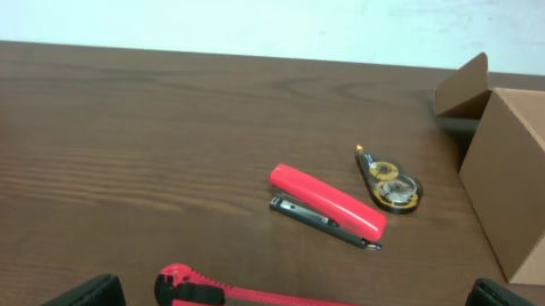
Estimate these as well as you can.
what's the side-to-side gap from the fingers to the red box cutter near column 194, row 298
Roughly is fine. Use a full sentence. To line the gripper up with the red box cutter near column 194, row 298, it needs to move 0.06m to the left.
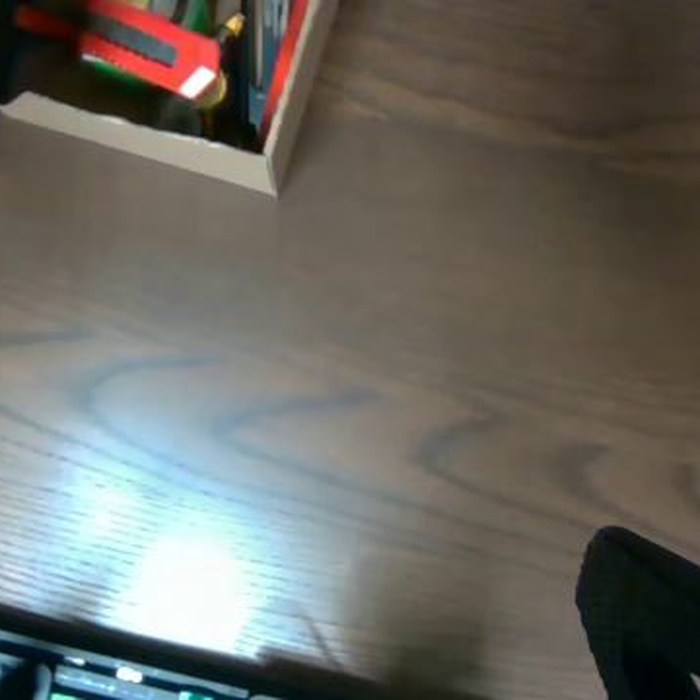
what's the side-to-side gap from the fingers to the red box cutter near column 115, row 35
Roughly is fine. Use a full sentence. To line the gripper up with the red box cutter near column 115, row 35, it needs to move 0.06m to the left.
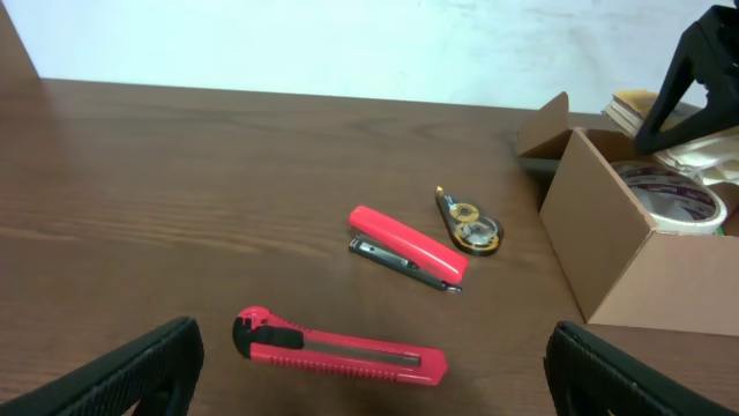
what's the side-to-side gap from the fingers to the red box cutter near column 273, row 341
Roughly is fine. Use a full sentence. To line the gripper up with the red box cutter near column 273, row 341, it needs to move 0.06m to the left.
